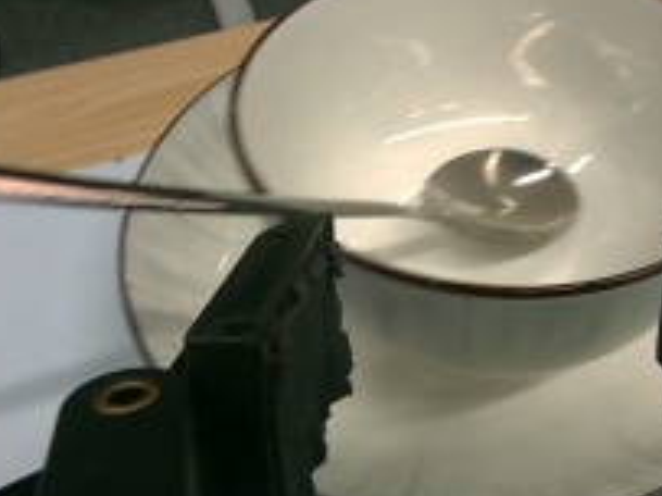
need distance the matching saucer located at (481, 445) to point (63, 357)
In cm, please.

11.8 centimeters

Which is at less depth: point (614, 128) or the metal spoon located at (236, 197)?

the metal spoon located at (236, 197)

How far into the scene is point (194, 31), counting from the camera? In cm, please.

150.2 centimeters

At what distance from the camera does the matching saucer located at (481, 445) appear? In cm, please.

16.3 centimeters

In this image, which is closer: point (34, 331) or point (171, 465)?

point (171, 465)

